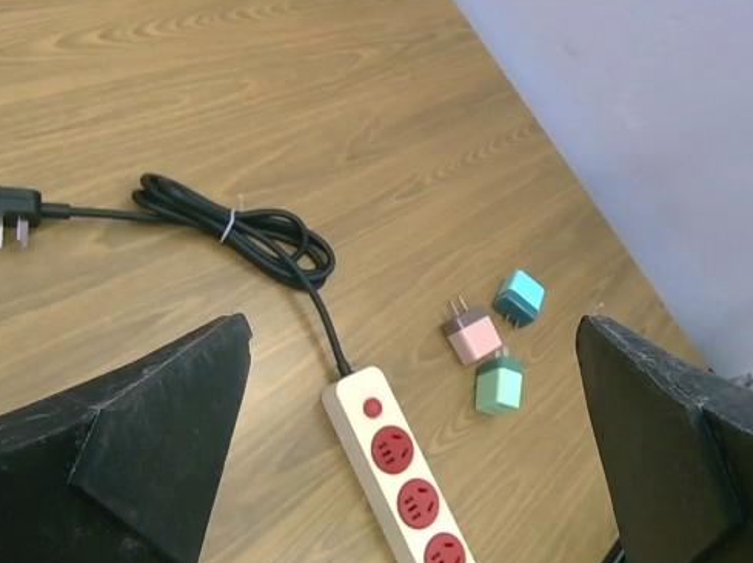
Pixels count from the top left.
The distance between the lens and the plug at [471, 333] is 0.559 metres.
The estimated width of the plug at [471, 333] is 0.044 metres.
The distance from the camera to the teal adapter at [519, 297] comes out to 0.611 metres.
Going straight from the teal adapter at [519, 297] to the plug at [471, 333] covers 0.079 metres.
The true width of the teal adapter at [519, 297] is 0.047 metres.
